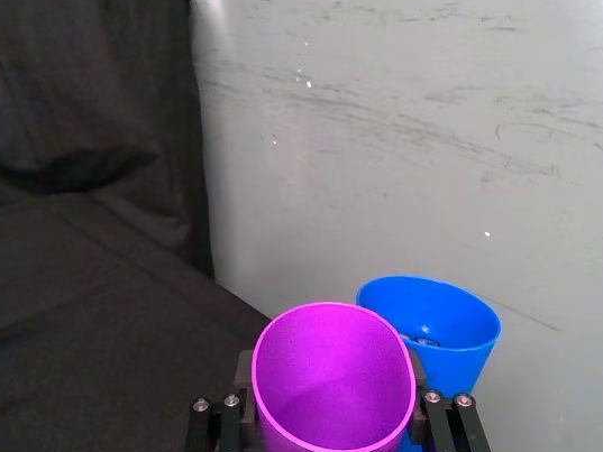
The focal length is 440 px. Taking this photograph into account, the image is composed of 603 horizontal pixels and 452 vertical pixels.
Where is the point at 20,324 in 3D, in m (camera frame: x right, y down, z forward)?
(-0.292, 0.103, 0.452)

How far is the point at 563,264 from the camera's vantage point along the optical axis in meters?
0.502

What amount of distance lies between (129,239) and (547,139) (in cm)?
53.5

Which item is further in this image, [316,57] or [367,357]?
[316,57]

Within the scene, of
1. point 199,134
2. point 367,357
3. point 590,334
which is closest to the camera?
point 367,357

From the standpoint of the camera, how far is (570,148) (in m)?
0.457

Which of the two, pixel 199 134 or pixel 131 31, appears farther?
pixel 199 134

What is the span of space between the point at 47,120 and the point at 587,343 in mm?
779

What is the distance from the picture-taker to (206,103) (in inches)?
36.25

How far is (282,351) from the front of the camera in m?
0.167

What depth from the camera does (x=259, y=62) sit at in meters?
0.762

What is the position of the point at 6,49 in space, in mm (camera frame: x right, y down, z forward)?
(-398, -238, 584)

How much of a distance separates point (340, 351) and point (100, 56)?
2.069 feet

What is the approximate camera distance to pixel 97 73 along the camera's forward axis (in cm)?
64.2

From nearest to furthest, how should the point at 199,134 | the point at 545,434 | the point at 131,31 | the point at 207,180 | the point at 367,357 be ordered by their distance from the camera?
1. the point at 367,357
2. the point at 545,434
3. the point at 131,31
4. the point at 199,134
5. the point at 207,180

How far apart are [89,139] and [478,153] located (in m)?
0.567

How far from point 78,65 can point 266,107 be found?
0.306 metres

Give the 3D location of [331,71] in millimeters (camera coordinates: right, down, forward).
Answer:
(45, -230, 654)

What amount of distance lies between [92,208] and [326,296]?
1.437ft

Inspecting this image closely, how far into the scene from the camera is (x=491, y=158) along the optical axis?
0.522 metres

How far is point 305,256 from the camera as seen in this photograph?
0.844 m

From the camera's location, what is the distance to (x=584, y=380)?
529 mm

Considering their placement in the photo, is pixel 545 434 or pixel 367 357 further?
pixel 545 434
